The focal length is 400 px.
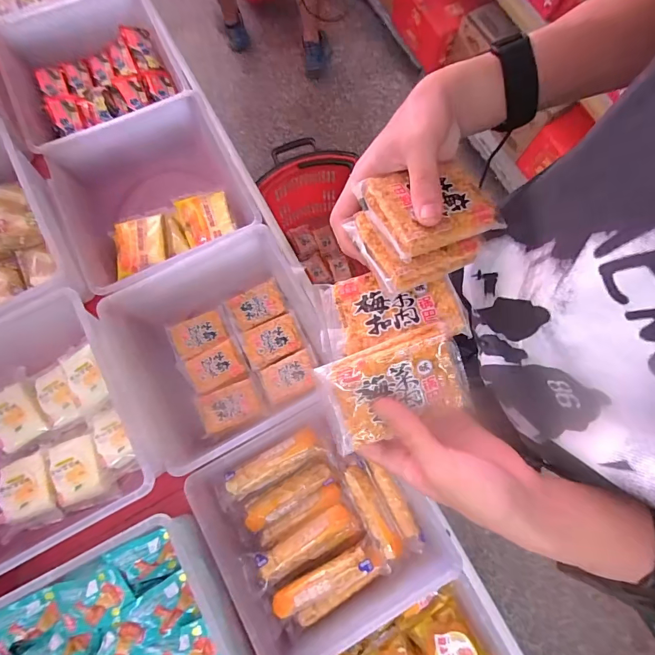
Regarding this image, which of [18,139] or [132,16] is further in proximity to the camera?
[132,16]

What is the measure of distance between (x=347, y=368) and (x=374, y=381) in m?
0.02

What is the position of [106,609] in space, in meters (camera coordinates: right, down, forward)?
(-0.279, 0.357, 0.505)

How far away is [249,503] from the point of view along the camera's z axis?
642 millimetres

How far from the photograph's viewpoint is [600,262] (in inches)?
8.81

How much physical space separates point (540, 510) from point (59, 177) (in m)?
0.85

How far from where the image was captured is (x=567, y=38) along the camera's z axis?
315 mm

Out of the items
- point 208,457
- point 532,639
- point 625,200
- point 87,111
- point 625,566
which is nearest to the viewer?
point 625,200

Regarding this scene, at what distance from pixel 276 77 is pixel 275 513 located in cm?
184.2

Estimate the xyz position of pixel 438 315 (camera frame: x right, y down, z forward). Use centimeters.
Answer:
(8.7, -0.9, 31.4)

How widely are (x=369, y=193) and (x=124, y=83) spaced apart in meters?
0.76

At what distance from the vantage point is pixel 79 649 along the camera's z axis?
0.51 m

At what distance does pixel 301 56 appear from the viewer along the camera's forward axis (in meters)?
1.83

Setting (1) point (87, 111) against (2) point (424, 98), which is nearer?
(2) point (424, 98)

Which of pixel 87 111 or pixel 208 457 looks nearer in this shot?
pixel 208 457

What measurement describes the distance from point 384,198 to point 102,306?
508mm

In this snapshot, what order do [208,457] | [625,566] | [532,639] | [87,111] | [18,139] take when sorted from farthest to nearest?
1. [532,639]
2. [87,111]
3. [18,139]
4. [208,457]
5. [625,566]

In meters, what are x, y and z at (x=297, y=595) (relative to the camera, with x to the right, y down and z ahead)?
(-0.043, 0.380, 0.567)

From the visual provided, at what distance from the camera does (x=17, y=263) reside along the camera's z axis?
0.65 meters

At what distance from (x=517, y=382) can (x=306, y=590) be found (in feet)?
1.45

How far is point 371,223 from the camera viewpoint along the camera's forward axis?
30.5 cm

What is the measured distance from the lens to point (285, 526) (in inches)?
25.05

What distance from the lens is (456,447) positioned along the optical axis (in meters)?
0.32
